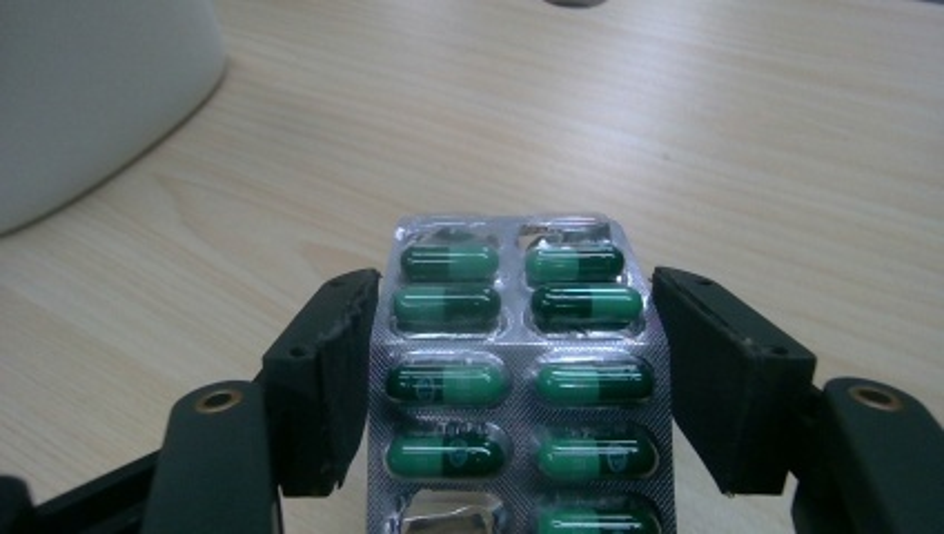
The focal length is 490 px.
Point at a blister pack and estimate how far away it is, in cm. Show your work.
Position in the image: (519, 446)
Edges: (370, 374), (666, 374)
Size in the image = 666 - 370 = 296 px
True size: about 4.9 cm
Distance from the camera = focal length * true size / size in the image = 490 * 4.9 / 296 = 8.1 cm
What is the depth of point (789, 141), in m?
0.232
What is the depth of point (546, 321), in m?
0.083
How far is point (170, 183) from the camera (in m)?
0.215
